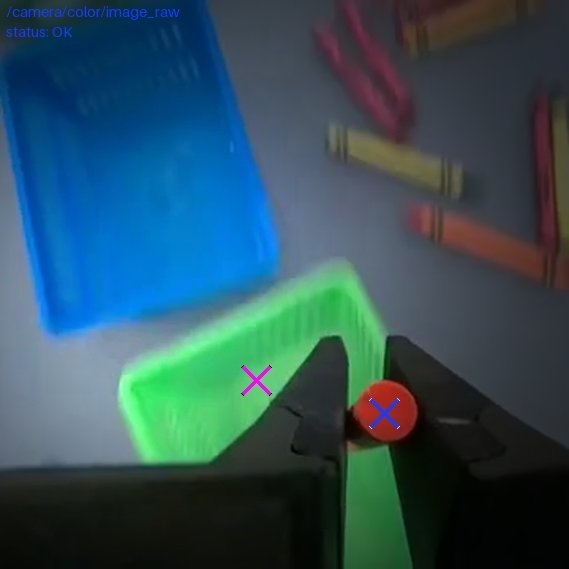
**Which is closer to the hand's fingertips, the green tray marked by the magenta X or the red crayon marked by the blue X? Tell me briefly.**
Closer one's the red crayon.

